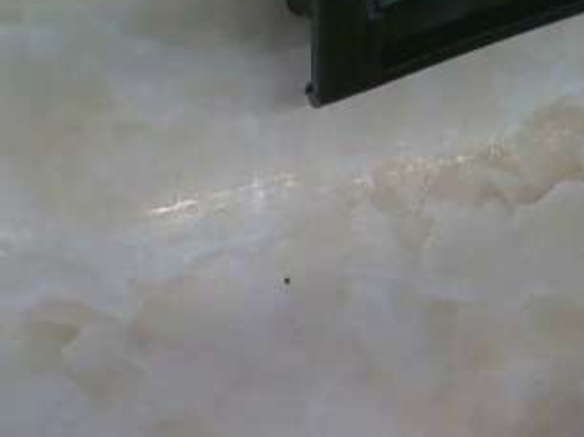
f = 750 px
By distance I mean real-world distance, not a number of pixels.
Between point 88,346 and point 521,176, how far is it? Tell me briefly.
About 13cm, straight-line.
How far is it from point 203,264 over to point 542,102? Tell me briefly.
11cm
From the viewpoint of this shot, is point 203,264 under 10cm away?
Nope
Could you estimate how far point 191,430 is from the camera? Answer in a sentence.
Its depth is about 20cm.
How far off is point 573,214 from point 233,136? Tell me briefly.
Close to 11cm.
